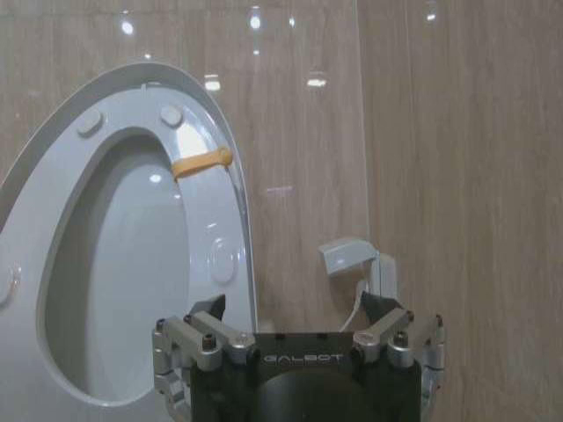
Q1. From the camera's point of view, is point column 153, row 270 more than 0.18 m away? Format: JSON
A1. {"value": true}

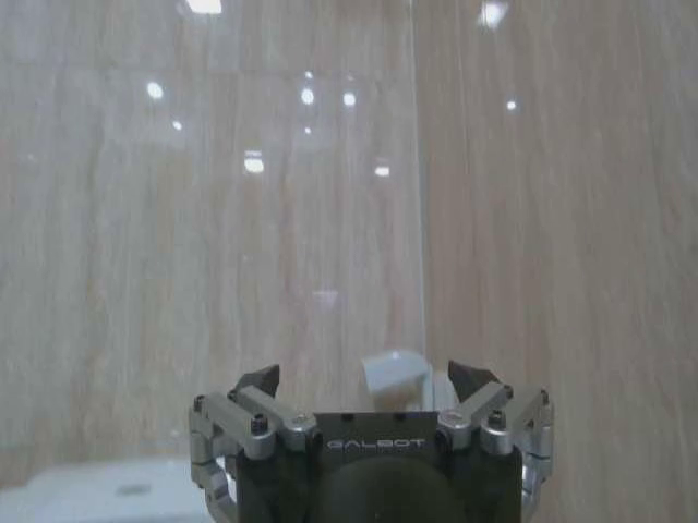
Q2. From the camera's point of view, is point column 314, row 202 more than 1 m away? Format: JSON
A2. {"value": false}

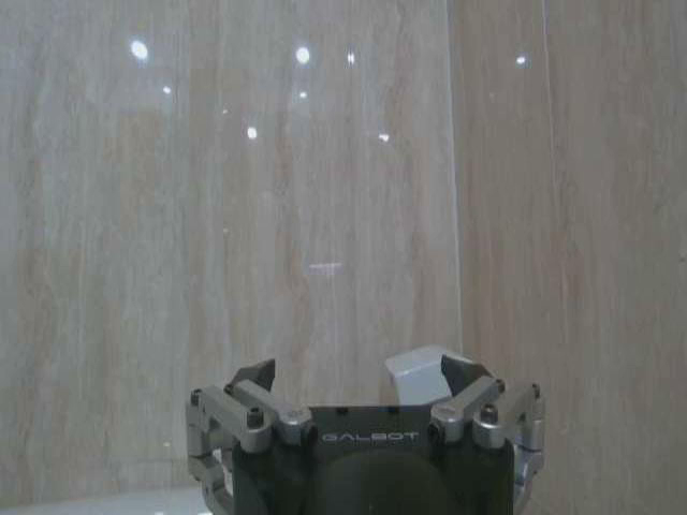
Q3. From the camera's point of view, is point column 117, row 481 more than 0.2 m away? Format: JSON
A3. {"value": true}

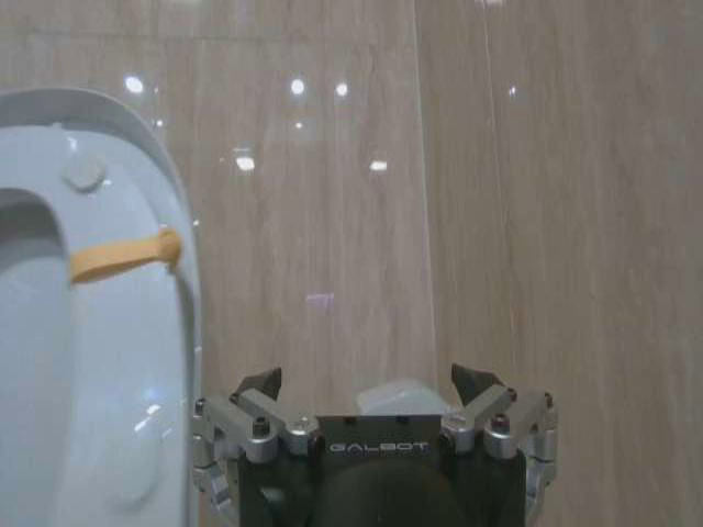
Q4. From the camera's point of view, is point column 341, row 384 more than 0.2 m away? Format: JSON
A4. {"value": true}

